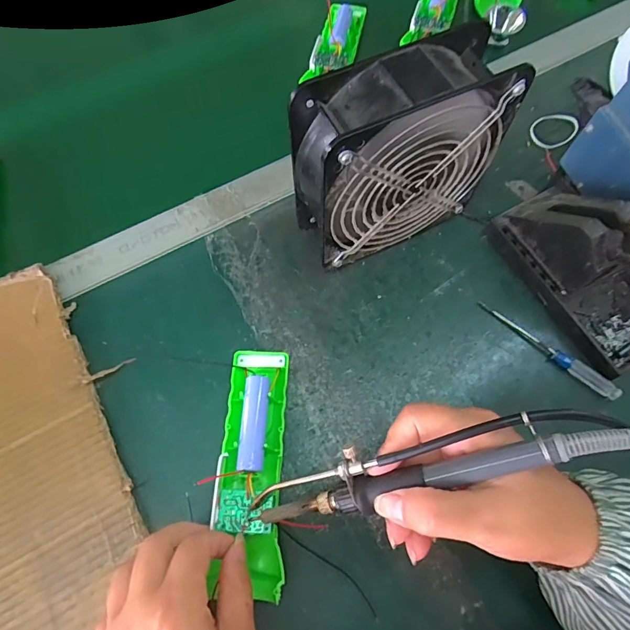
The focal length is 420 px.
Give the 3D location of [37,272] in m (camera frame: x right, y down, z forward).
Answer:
(-0.235, -0.036, 0.356)

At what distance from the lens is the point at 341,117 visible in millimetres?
260

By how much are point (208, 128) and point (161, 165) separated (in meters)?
0.084

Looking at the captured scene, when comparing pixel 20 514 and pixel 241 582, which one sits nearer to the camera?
pixel 241 582

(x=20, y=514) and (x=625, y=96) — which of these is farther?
(x=625, y=96)

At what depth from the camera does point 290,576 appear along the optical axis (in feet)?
0.910

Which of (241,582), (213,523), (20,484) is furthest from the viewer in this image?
(20,484)

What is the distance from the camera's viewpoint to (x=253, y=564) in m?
0.276

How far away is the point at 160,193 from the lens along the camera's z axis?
0.591 metres

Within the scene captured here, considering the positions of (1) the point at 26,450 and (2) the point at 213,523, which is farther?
(1) the point at 26,450

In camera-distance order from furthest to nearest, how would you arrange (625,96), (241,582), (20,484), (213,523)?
1. (625,96)
2. (20,484)
3. (213,523)
4. (241,582)

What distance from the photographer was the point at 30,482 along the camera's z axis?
0.296 meters

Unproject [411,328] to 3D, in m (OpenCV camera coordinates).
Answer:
(0.080, 0.011, 0.347)

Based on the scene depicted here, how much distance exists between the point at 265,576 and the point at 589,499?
0.198 meters

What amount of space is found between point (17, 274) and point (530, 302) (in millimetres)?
438

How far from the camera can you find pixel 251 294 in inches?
14.16

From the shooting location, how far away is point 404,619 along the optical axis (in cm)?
27.2

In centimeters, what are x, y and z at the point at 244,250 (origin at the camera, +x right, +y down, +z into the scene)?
(-6.3, -5.8, 37.7)

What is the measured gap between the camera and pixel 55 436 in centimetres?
30.7

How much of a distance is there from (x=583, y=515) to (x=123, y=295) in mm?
355

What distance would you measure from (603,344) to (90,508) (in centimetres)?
40.2

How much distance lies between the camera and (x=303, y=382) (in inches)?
13.00

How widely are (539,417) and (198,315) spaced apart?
0.262 metres
